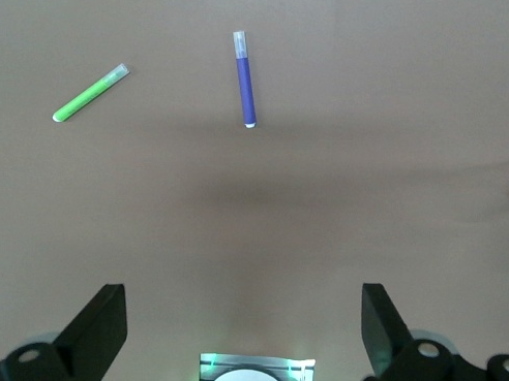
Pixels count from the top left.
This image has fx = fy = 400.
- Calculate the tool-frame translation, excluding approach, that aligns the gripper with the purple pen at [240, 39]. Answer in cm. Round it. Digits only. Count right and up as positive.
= [-3, 17]
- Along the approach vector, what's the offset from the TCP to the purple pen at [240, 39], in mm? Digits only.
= 384
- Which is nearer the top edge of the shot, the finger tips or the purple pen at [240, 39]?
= the purple pen at [240, 39]
